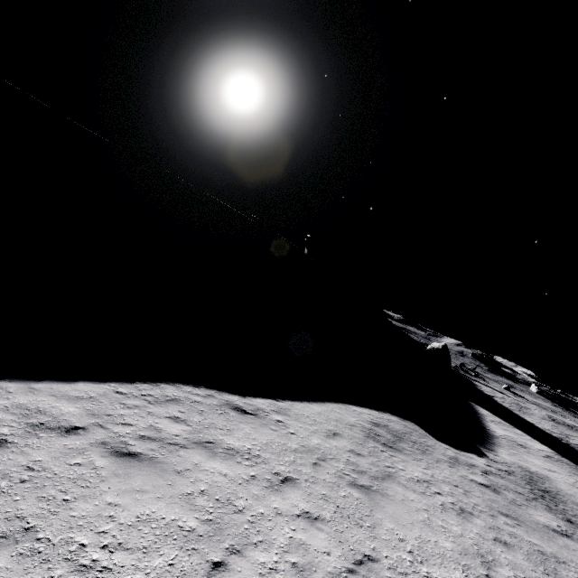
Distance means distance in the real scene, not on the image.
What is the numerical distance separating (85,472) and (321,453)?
19.6 feet

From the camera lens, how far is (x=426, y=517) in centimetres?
742

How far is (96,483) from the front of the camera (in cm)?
505

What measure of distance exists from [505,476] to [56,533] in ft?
57.3

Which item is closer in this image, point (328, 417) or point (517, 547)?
point (517, 547)

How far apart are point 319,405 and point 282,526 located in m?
7.77

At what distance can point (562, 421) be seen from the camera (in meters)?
34.4

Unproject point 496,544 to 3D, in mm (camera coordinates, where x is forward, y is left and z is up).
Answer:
(7441, -5337, -6569)

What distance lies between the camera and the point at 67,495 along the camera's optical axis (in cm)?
466

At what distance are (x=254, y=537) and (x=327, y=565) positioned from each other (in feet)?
4.38

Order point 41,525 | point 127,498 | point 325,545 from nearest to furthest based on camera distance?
point 41,525, point 127,498, point 325,545

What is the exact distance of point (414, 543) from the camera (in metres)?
6.29

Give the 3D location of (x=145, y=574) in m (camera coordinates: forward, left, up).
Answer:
(3.88, 1.92, -3.84)

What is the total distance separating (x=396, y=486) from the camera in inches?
331

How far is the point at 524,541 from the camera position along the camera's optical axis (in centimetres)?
819

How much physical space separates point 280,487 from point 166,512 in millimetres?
2571

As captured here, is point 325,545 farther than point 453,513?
No

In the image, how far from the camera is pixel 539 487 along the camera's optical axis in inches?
559

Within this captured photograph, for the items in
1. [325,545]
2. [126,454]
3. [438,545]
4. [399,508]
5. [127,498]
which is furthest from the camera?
[399,508]

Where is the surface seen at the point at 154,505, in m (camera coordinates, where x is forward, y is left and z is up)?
(5.01, 2.32, -3.75)

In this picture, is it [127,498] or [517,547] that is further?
[517,547]

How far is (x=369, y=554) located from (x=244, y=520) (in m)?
2.52

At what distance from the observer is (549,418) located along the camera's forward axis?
33.2 metres
